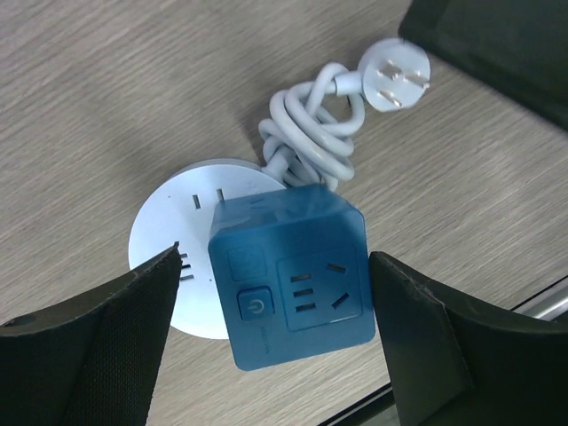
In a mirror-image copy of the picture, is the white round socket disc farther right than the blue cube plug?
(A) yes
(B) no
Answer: A
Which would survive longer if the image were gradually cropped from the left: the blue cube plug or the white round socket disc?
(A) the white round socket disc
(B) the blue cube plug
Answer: B
